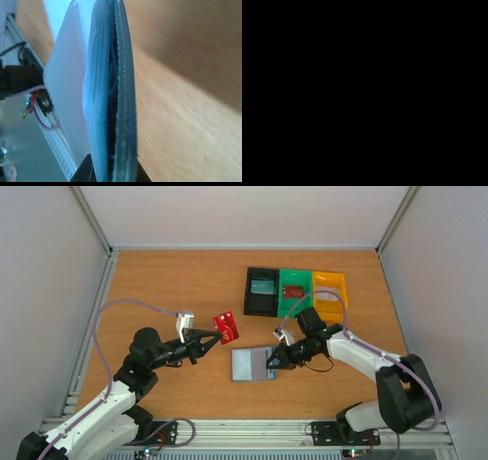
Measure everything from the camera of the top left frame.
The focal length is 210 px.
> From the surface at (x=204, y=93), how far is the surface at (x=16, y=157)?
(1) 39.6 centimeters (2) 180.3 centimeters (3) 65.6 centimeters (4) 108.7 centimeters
3
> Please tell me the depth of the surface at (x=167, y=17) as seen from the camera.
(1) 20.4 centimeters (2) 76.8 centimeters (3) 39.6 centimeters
1
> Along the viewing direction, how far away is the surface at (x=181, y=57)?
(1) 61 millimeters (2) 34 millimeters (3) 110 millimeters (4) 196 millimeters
4
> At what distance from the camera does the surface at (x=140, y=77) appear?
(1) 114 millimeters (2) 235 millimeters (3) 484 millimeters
2
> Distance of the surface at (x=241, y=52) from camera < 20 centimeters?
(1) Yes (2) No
1
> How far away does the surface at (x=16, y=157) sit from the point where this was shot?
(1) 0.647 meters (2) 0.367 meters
1
